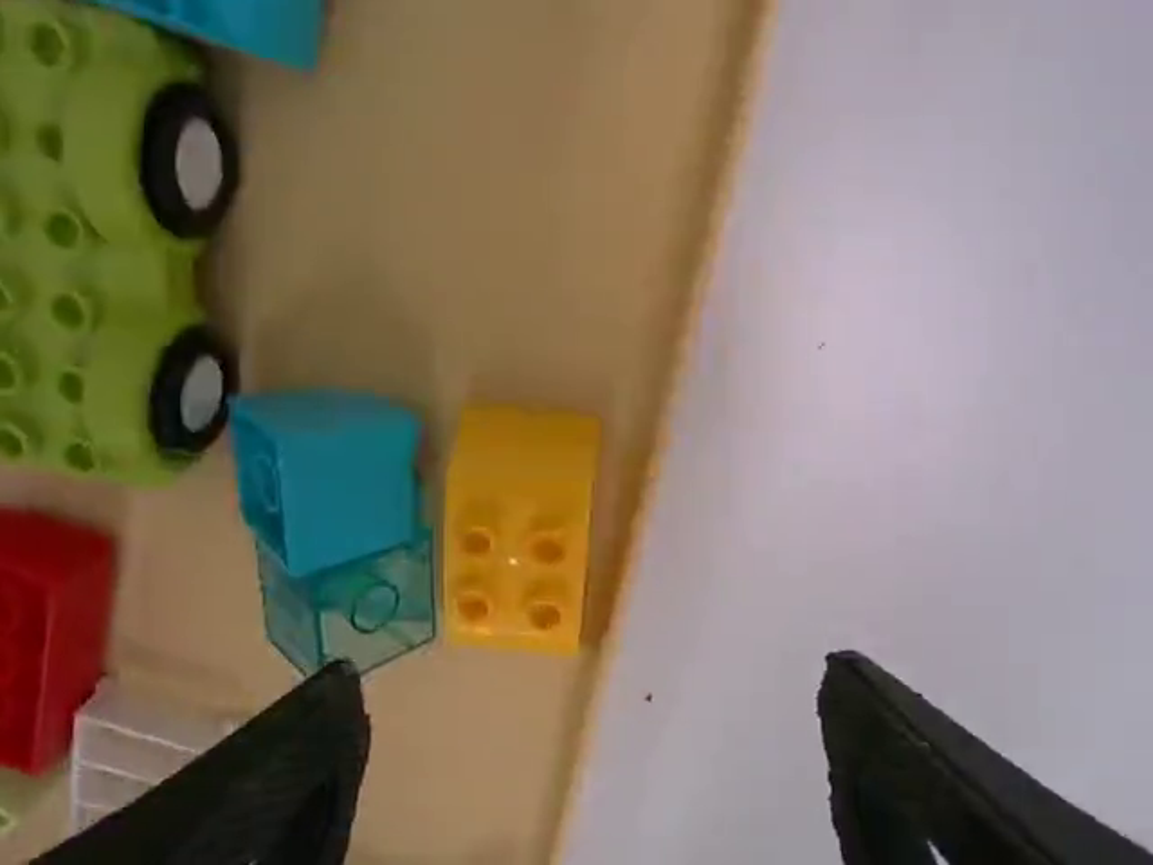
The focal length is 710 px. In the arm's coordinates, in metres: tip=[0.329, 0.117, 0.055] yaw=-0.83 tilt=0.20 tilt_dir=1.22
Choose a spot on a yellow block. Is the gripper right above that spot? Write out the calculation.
Yellow block: pixel (523, 523)
Where the gripper would land: (624, 488)
Gap right in the picture ≈ -0.022 m
Gap up in the picture ≈ -0.002 m
Picture right, in the arm's axes = (cos(yaw), sin(yaw)) = (cos(-0.83), sin(-0.83)) = (0.675, -0.738)
Picture up, in the arm's axes = (-sin(yaw), cos(yaw)) = (0.738, 0.675)
Move = gap right × picture right + gap up × picture up = -0.022 × (0.675, -0.738) + (-0.002) × (0.738, 0.675) = (-0.016, 0.015) m
New position = tip + move = (0.329, 0.117) + (-0.016, 0.015) = (0.313, 0.132) m
Distance to move = √((-0.016)² + 0.015²) = 0.022 m
Lined up (within 0.02 m)? 0.022 ≥ 0.02, so no
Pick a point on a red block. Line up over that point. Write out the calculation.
Red block: pixel (45, 631)
Where the gripper would land: (624, 488)
Gap right in the picture ≈ -0.144 m
Gap up in the picture ≈ -0.033 m
Picture right, in the arm's axes = (cos(yaw), sin(yaw)) = (cos(-0.83), sin(-0.83)) = (0.675, -0.738)
Picture up, in the arm's axes = (-sin(yaw), cos(yaw)) = (0.738, 0.675)
Move = gap right × picture right + gap up × picture up = -0.144 × (0.675, -0.738) + (-0.033) × (0.738, 0.675) = (-0.122, 0.084) m
New position = tip + move = (0.329, 0.117) + (-0.122, 0.084) = (0.207, 0.201) m
Distance to move = √((-0.122)² + 0.084²) = 0.148 m
Lined up already (within 0.02 m)? 0.148 ≥ 0.02, so no
